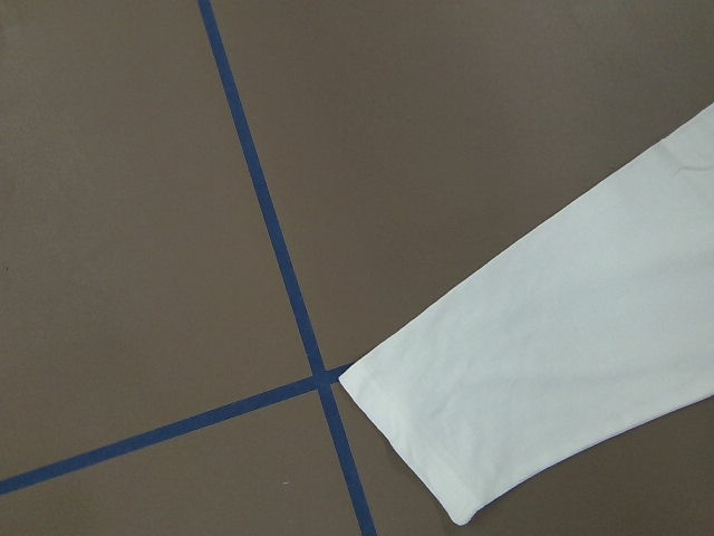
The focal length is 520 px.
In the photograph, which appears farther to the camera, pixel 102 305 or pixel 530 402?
pixel 102 305

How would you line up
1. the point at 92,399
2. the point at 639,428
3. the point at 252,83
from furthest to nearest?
the point at 252,83, the point at 92,399, the point at 639,428

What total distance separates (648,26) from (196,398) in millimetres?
450

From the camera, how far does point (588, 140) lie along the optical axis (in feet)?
1.293

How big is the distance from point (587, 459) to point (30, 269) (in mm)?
433

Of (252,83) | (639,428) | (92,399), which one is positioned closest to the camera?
(639,428)

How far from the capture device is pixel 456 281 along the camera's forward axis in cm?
38.2

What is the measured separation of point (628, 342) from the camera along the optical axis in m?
0.367

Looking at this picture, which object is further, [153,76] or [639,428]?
[153,76]

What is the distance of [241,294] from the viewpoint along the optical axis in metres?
0.388

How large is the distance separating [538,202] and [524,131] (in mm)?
57

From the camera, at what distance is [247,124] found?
41.1cm

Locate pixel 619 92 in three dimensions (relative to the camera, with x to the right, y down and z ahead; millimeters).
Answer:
(202, -138, 399)

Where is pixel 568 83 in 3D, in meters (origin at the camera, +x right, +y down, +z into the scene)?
(0.164, -0.146, 0.403)

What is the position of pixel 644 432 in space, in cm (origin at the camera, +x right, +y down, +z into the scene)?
(19.8, 11.1, 35.7)

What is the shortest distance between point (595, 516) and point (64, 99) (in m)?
0.510

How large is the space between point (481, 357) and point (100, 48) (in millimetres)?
394

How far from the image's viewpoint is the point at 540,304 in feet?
1.229

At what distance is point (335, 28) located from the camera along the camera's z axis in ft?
1.383

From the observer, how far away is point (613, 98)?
1.307ft

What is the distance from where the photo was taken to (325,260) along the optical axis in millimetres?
390

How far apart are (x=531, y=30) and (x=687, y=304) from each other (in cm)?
23.9

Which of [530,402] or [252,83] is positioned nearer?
[530,402]
